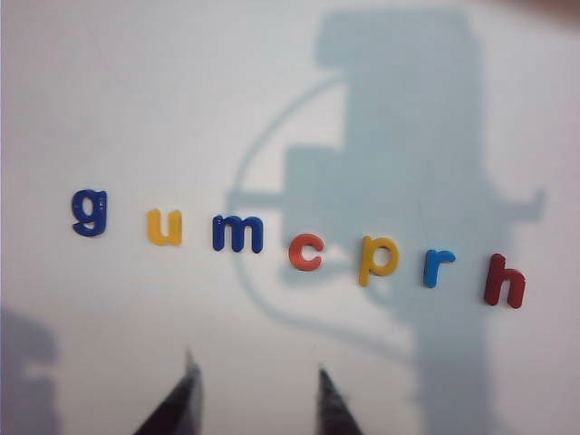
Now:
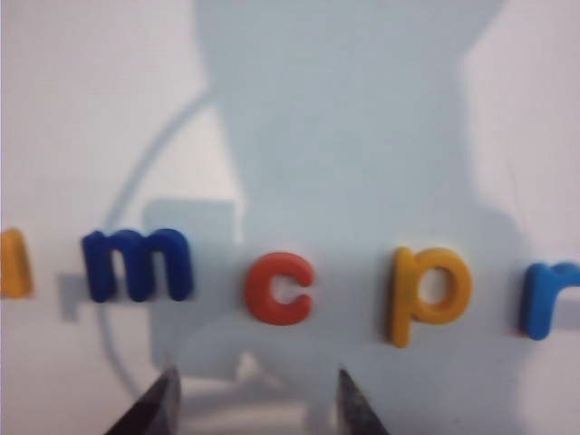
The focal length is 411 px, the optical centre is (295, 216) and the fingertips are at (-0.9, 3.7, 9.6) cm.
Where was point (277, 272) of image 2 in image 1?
[306, 243]
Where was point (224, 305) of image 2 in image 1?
[278, 258]
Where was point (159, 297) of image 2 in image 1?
[247, 251]
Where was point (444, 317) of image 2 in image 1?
[385, 272]
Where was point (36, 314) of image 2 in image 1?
[182, 255]
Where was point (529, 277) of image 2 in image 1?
[427, 256]
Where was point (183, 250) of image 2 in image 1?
[261, 228]
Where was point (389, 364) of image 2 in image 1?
[357, 296]
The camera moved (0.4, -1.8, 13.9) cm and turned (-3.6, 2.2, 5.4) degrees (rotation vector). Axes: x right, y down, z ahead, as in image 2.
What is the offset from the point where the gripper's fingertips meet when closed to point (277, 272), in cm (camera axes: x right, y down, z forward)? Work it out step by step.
In image 1: (306, 243)
Lens distortion: small
Corrected for the turn = (306, 243) rotated by (3.6, -2.2, -5.4) degrees = (291, 217)
Disparity in y = 217 − 272 = -55 px
Pixels from centre = 217 − 216 = 1 px
Depth = (focal length × move down − pixels from centre × move ahead) / disparity = (411 × (-1.8) − 1 × 13.9) / (-55) = (-739.8 − 13.9) / (-55) = -753.7 / (-55) = 13.7 cm
Right of the camera = (x − centre x) × depth / focal length = (277 − 295) × 13.7 / 411 = -0.6 cm
Down from the camera = (y − centre y) × depth / focal length = (272 − 216) × 13.7 / 411 = 1.9 cm
From the fingertips = (right, down, depth) − fingertips = (-0.6, 1.9, 13.7) − (-0.9, 3.7, 9.6) = (0.3, -1.8, 4.1) cm
Between the fingers? no
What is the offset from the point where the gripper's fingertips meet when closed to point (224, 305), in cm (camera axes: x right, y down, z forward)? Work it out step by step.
In image 1: (278, 258)
Lens distortion: small
Corrected for the turn = (278, 258) rotated by (3.6, -2.2, -5.4) degrees = (265, 234)
Disparity in y = 234 − 305 = -71 px
Pixels from centre = 234 − 216 = 18 px
Depth = (focal length × move down − pixels from centre × move ahead) / disparity = (411 × (-1.8) − 18 × 13.9) / (-71) = (-739.8 − 250.2) / (-71) = -990 / (-71) = 13.9 cm
Right of the camera = (x − centre x) × depth / focal length = (224 − 295) × 13.9 / 411 = -2.4 cm
Down from the camera = (y − centre y) × depth / focal length = (305 − 216) × 13.9 / 411 = 3.0 cm
From the fingertips = (right, down, depth) − fingertips = (-2.4, 3.0, 13.9) − (-0.9, 3.7, 9.6) = (-1.5, -0.7, 4.3) cm
Between the fingers? no
